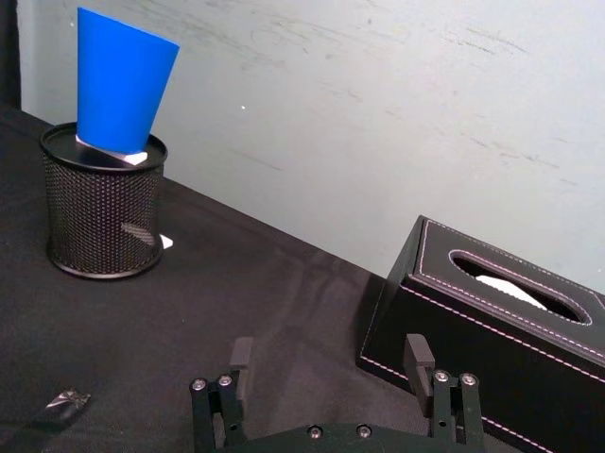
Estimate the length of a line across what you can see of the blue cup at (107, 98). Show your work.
True size ≈ 9.0 cm
Edges: (91, 156), (129, 26)
Apparent size = √((129 - 91)² + (156 - 26)²) = 135 px
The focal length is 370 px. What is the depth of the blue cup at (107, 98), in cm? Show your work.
Depth = focal length × true size / apparent size = 370 × 9.0 / 135 = 24.7 cm
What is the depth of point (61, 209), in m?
0.259
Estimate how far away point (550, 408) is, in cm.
25.8
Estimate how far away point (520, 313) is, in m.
0.258
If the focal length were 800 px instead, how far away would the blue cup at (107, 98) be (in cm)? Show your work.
Depth = focal length × true size / apparent size = 800 × 9.0 / 135 = 53.3 cm
